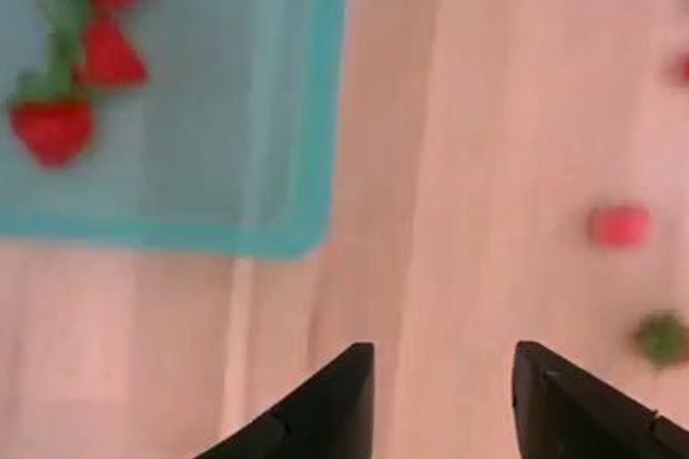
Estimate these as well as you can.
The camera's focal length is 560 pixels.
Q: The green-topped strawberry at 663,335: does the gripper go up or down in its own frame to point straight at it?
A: Down.
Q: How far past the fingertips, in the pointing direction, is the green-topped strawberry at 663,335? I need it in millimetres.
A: 222 mm.
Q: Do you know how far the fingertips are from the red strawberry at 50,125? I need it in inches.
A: 8.6 in.
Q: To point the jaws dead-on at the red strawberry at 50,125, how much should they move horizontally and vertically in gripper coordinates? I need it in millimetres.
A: Left: 158 mm, then up: 33 mm.
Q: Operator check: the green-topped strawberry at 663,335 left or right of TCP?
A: Right.
